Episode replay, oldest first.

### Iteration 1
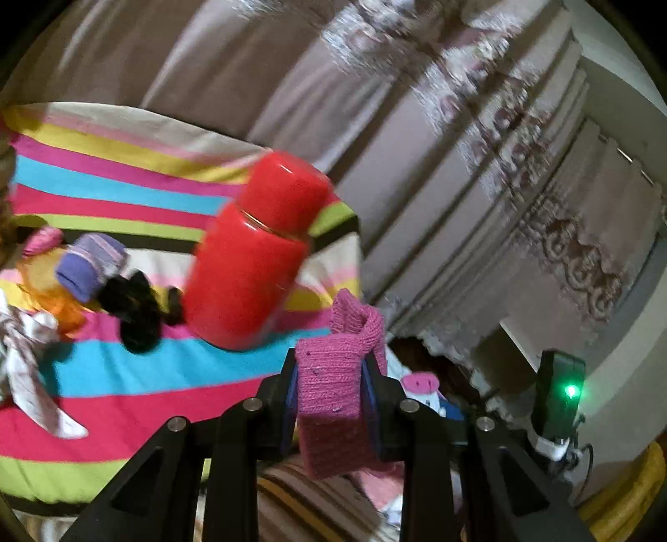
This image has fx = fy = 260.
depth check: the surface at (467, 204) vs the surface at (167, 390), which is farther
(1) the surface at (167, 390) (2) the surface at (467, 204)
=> 2

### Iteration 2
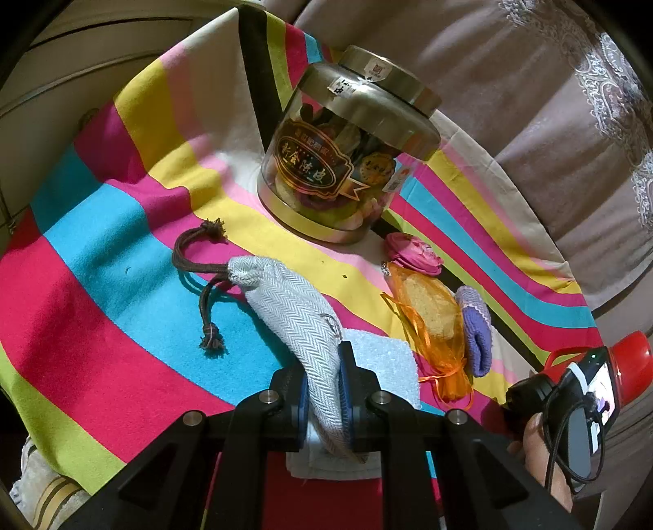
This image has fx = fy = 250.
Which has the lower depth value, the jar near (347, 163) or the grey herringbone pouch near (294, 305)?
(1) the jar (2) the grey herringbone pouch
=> 2
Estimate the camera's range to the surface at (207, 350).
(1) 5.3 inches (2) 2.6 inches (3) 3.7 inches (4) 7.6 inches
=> 1
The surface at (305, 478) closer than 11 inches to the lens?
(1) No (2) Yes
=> 2
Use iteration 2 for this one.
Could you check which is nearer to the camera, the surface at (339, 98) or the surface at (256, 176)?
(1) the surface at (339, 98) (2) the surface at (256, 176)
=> 1
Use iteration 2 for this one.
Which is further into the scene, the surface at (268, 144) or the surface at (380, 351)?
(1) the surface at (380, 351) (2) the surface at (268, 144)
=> 2
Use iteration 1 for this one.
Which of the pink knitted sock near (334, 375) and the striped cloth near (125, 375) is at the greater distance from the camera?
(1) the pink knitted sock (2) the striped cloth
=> 2
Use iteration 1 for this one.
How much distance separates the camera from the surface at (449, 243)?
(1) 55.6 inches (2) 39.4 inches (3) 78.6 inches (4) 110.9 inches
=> 2
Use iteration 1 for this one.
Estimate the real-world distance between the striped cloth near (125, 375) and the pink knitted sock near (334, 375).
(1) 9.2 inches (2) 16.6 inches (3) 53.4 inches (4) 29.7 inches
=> 1
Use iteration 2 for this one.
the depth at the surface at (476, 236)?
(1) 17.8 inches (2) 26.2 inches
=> 1
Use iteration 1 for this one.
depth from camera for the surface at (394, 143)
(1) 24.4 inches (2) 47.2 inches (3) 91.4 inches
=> 1
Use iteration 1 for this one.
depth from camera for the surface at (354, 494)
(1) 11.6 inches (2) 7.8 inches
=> 2
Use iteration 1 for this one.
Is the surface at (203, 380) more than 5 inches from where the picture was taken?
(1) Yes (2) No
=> 1
